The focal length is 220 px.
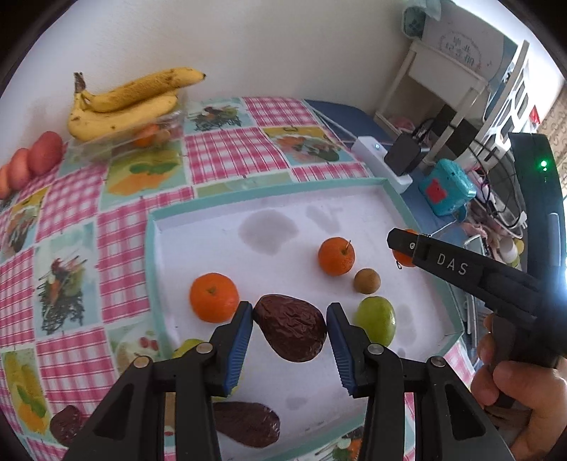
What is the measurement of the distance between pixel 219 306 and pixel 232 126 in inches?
11.52

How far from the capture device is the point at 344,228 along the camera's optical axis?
0.25 m

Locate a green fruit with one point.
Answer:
(377,321)

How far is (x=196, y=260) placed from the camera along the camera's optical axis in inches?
7.49

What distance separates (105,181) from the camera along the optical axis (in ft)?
0.66

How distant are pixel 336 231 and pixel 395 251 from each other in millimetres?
84

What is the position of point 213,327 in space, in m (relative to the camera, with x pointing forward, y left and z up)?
(0.167, 0.061, -0.066)

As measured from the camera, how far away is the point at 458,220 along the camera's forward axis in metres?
0.35

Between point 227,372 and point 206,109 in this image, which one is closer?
point 227,372

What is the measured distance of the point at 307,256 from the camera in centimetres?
21.9

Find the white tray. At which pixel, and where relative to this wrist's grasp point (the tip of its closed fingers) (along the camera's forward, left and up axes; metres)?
[197,248], offset (0.065, 0.085, 0.036)

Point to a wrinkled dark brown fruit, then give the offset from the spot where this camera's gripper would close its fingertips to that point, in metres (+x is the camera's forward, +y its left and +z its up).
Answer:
(290, 328), offset (-0.027, -0.002, -0.004)

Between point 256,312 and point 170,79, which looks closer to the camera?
point 256,312

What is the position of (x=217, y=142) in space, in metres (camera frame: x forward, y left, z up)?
(0.276, 0.100, 0.155)

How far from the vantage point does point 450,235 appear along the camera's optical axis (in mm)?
316

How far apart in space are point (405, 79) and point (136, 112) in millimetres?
660

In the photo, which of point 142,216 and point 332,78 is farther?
point 332,78

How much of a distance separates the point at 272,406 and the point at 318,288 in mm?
117

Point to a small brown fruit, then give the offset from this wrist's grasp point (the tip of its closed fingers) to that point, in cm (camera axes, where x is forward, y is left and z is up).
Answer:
(367,280), offset (6.9, -7.8, 0.5)

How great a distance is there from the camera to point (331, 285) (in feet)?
0.69

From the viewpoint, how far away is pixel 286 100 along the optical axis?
1.255 feet
